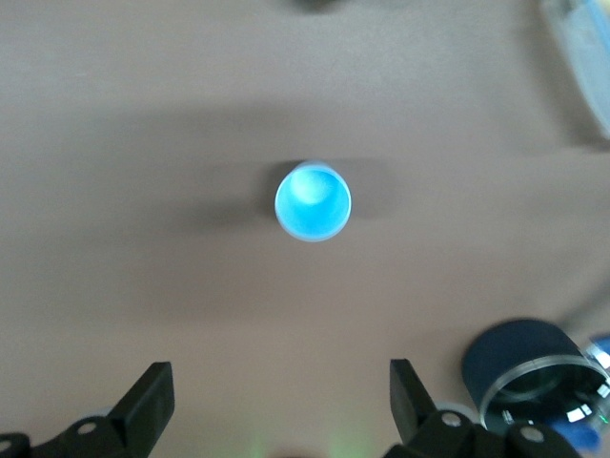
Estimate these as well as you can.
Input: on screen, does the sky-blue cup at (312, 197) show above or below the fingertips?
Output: above
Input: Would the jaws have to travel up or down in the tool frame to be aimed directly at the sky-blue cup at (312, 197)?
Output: up
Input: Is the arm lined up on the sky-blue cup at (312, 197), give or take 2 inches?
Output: no
